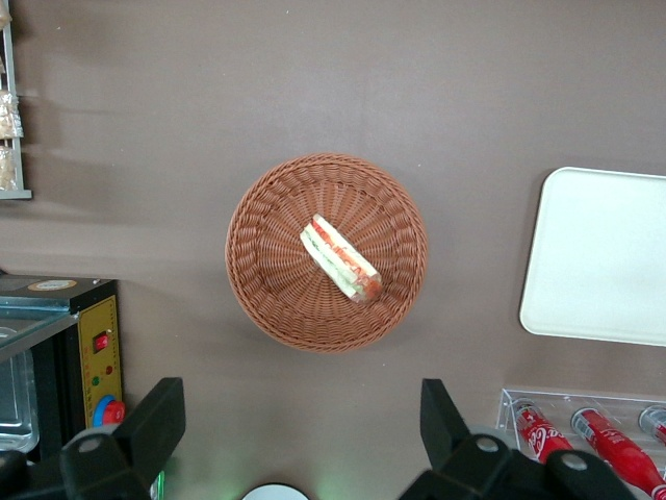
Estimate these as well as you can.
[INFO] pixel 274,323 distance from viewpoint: 24.2 inches
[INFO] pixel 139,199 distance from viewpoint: 24.9 inches
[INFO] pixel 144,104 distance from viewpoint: 23.8 inches
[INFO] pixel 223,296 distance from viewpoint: 25.9 inches
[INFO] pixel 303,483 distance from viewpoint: 28.3 inches
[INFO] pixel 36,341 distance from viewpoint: 18.9 inches
